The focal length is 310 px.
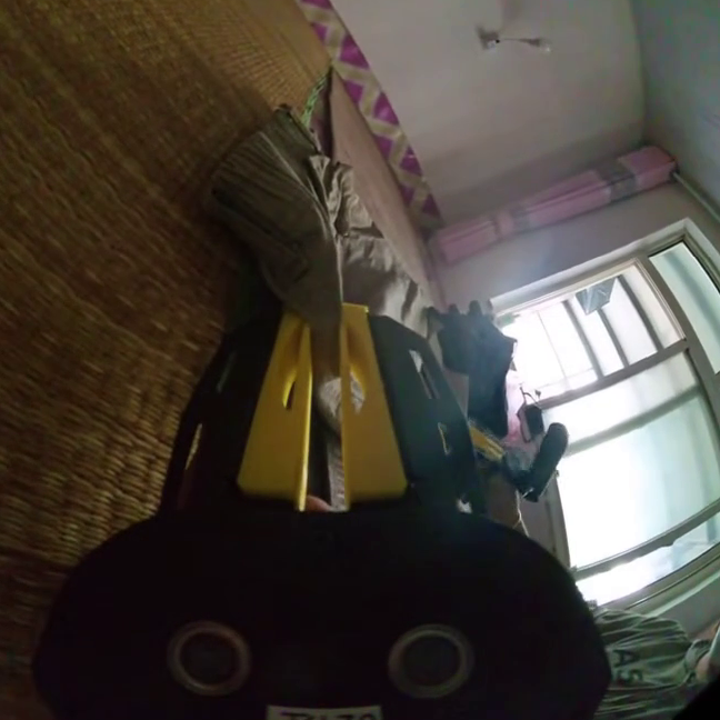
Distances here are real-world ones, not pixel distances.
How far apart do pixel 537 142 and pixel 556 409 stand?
1.79m

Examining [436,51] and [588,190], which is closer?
[436,51]

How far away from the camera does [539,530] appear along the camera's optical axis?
4.836 ft

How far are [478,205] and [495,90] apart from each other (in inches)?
35.03

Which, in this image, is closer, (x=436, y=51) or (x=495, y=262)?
(x=436, y=51)

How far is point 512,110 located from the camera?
1450 millimetres

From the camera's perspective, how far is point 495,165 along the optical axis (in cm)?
182.1

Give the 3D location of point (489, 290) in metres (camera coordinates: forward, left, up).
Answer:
(1.992, -0.884, 0.442)

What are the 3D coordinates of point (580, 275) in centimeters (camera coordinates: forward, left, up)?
(187.0, -158.4, 52.9)

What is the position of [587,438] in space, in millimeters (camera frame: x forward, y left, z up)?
(1591, -1343, -515)

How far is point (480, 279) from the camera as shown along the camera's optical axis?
2039 mm

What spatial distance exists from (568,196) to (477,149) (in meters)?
0.76

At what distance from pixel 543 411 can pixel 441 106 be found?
6.395 ft

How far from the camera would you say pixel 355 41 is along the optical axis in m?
1.05

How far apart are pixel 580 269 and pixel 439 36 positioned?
5.721 feet

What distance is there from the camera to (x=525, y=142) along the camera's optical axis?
1656mm

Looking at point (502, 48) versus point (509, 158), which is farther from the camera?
point (509, 158)

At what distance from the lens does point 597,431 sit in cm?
158.1

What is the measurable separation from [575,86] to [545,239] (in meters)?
1.12

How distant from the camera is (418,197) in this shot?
198.1cm

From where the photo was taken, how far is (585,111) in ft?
4.58
